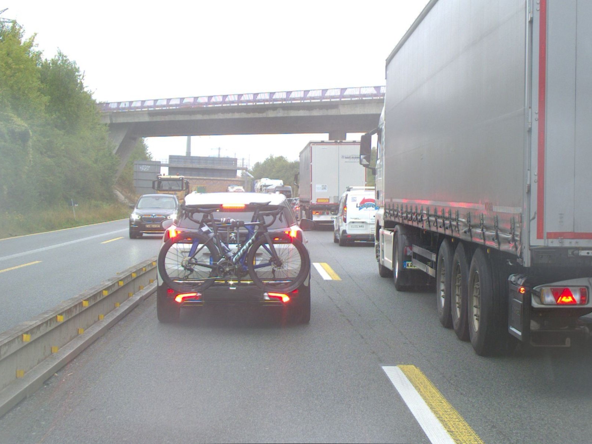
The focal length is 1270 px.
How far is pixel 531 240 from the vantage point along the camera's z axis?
9207mm

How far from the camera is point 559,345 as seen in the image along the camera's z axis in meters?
9.18

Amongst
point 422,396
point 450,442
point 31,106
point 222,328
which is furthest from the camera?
point 31,106

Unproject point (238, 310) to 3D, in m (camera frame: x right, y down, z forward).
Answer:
(-0.63, 0.97, 13.89)

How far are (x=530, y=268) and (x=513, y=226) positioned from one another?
1.26 feet

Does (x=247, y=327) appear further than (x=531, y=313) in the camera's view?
Yes

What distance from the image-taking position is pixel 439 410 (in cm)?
915

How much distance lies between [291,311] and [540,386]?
4693mm

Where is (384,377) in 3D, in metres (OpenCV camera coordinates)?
(0.74, 1.29, 10.61)

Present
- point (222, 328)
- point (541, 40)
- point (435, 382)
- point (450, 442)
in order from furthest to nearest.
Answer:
point (222, 328) > point (435, 382) > point (541, 40) > point (450, 442)

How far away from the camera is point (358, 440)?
26.1ft

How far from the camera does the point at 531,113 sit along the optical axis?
9.14 meters

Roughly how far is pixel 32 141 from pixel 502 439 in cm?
5541

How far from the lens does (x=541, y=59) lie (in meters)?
9.06

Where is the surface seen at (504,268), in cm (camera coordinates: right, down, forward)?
(152, 33, 923)

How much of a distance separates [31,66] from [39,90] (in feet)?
10.8

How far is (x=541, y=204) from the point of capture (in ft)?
30.0

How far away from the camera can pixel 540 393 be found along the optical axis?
30.3 ft

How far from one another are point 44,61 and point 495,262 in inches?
2806

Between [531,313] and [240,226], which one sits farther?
[240,226]

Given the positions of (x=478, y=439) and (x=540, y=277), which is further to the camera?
(x=540, y=277)

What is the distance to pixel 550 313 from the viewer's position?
362 inches

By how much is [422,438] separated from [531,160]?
7.60 feet
